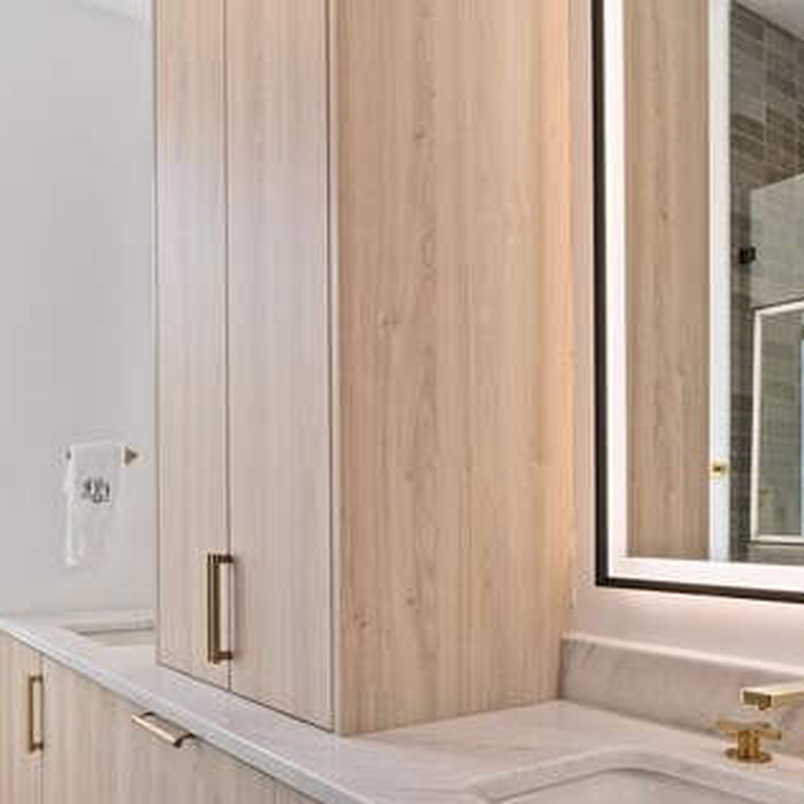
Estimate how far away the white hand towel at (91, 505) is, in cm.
230.3
